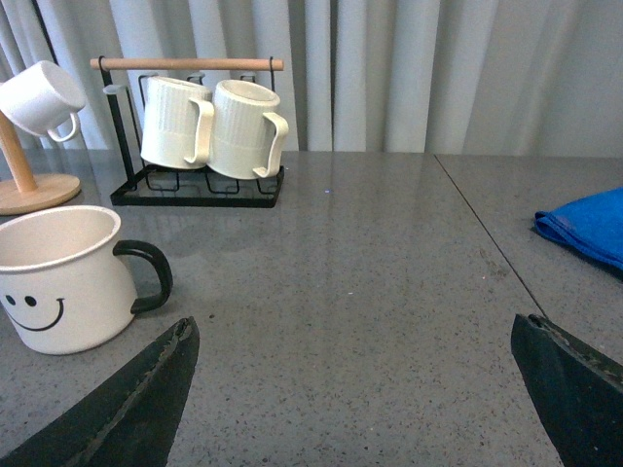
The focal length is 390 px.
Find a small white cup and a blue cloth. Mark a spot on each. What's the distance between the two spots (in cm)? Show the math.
Small white cup: pixel (40, 97), depth ≈ 47.2 cm
Blue cloth: pixel (588, 224), depth ≈ 43.6 cm
Gap across the image ≈ 66.7 cm
Depth gap = 47.2 - 43.6 = 3.6 cm
Distance = √(gap across the image² + depth gap²) = √(66.7² + 3.6²) = 66.8 cm
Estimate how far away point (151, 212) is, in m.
0.52
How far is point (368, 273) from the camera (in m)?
0.40
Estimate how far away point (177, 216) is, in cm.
50.9
